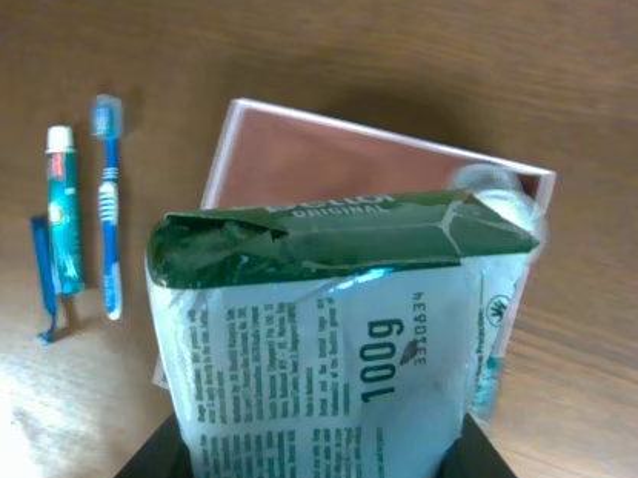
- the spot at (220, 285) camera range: 6.1 cm.
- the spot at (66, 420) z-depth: 42.5 cm.
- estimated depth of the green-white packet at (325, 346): 6.5 cm.
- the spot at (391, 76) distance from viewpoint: 39.1 cm.
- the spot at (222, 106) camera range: 41.3 cm.
